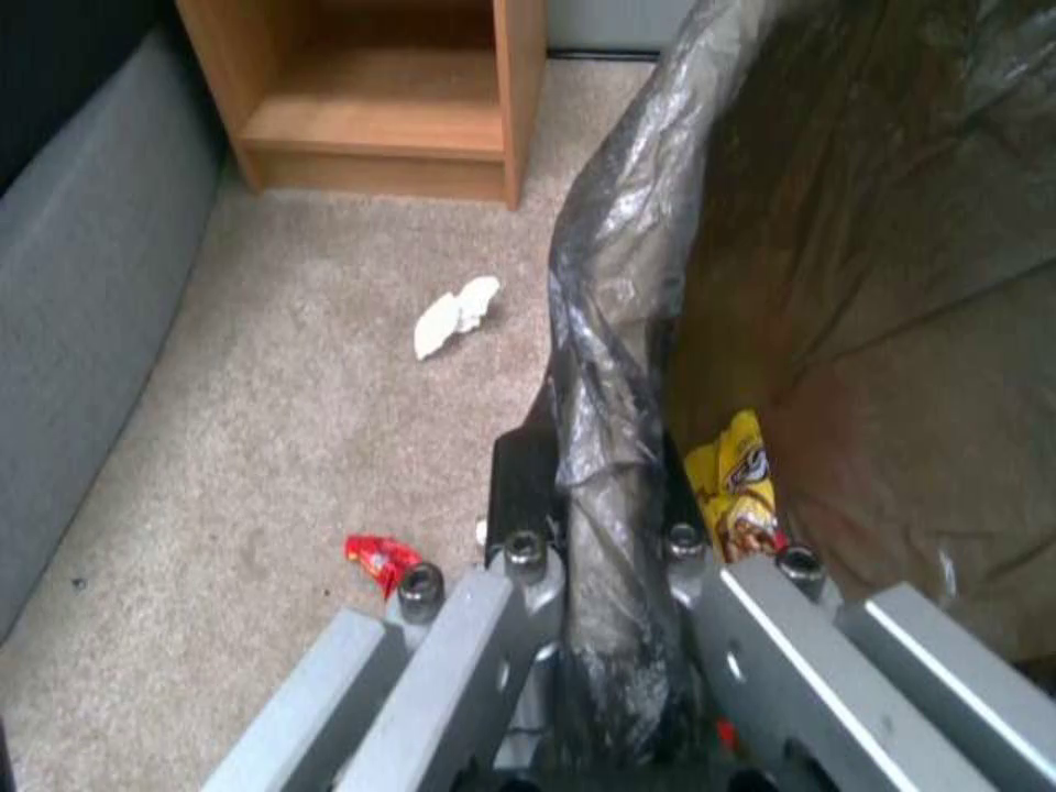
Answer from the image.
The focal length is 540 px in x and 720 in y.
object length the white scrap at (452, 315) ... 111 millimetres
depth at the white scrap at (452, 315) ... 647 millimetres
